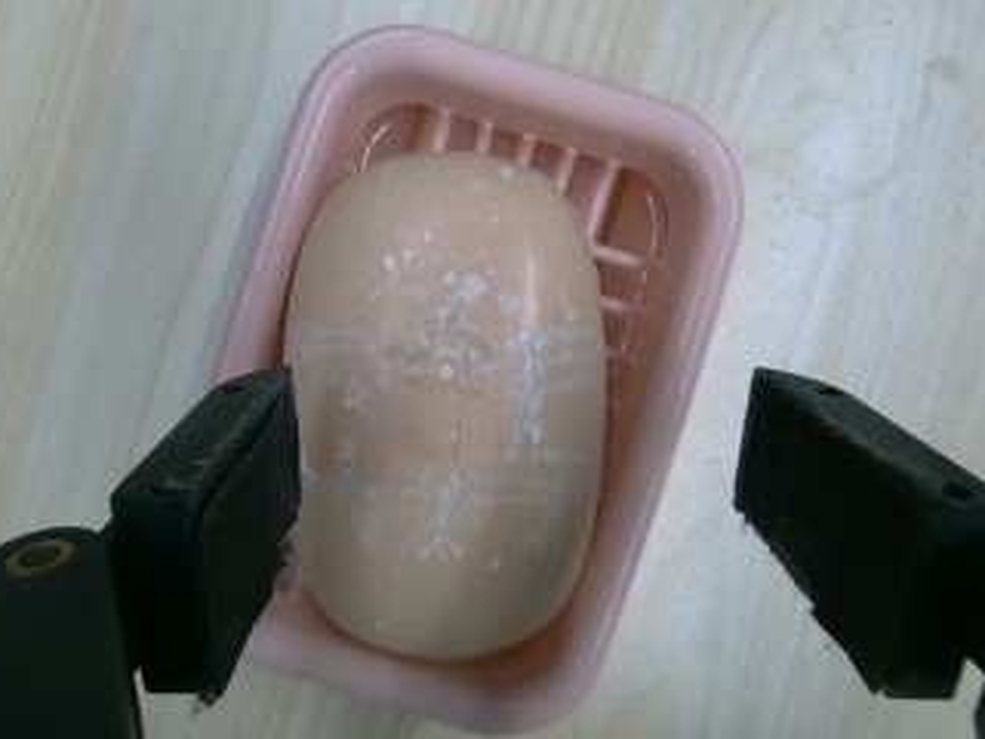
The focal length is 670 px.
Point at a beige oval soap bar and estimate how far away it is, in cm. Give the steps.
Location: (444, 327)
Edges: (446, 155), (446, 657)
Apparent size = 657 − 155 = 502 px
True size ≈ 9.0 cm
Depth = focal length × true size ÷ apparent size = 670 × 9.0 ÷ 502 = 12.0 cm
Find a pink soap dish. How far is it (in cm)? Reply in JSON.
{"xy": [414, 90], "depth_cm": 13.1}
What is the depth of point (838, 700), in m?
0.154
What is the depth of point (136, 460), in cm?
15.6
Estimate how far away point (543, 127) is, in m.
0.131
